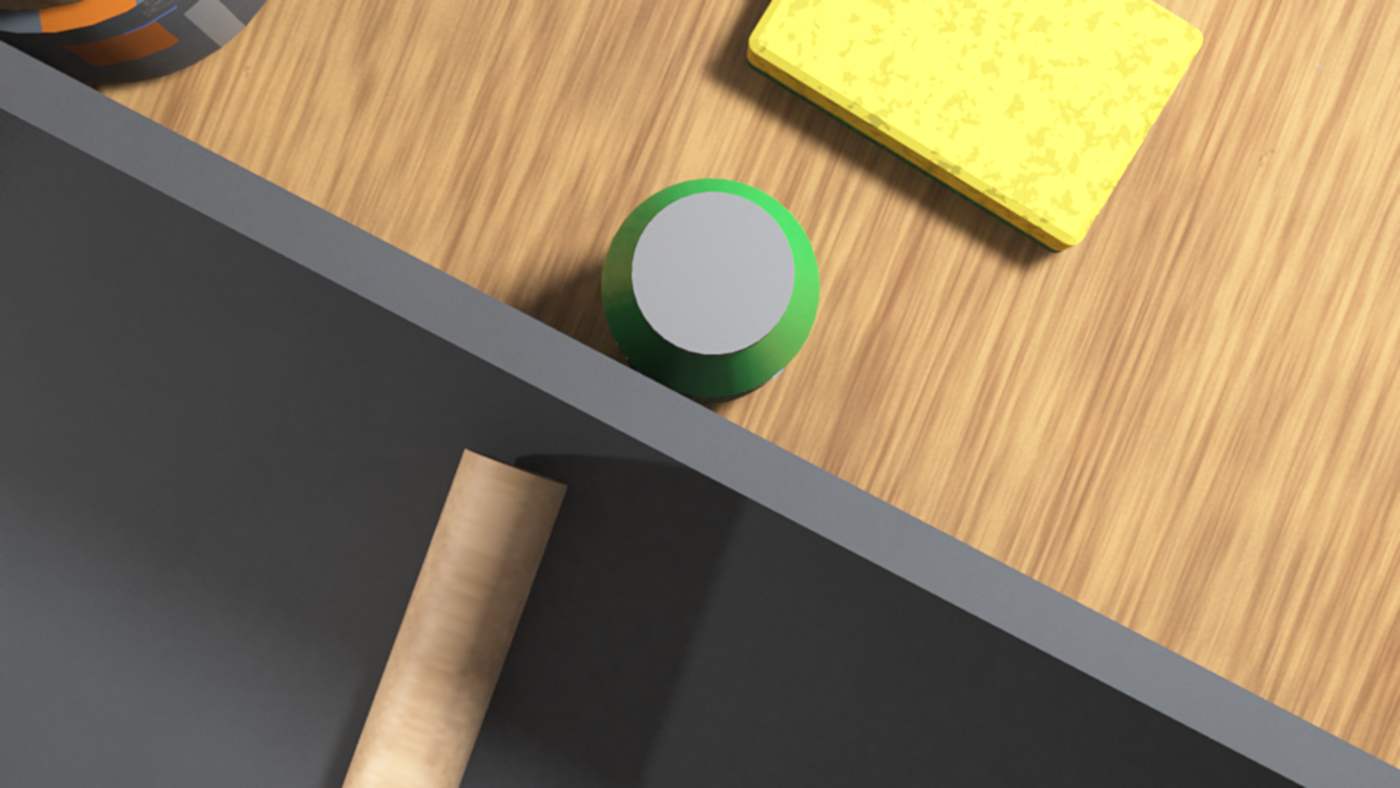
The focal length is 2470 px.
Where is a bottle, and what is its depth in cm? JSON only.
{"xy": [710, 289], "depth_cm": 45.6}
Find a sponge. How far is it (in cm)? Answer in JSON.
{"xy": [989, 92], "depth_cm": 55.9}
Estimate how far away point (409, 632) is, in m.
0.56
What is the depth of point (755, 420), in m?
0.58
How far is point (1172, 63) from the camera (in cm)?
56.0
